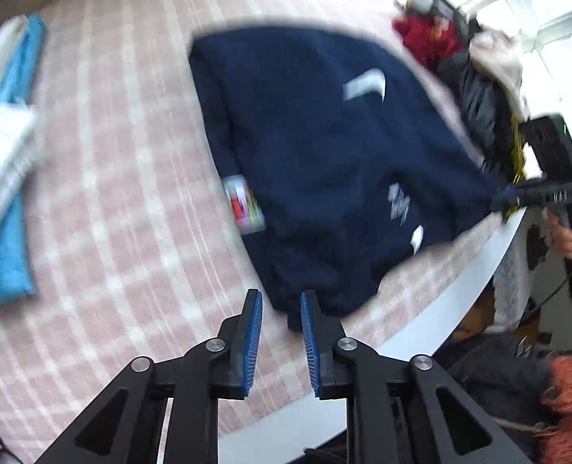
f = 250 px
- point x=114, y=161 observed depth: 16.9 cm
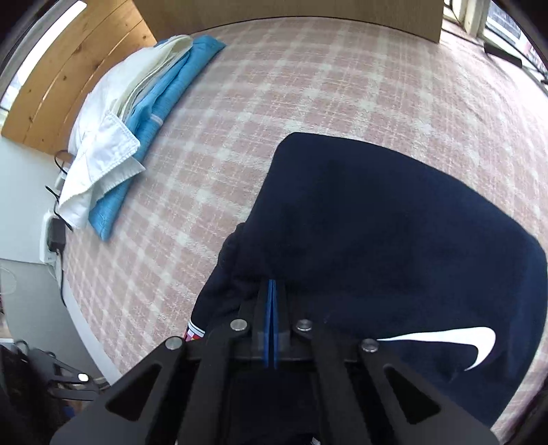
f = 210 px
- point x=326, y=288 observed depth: 12.2 cm
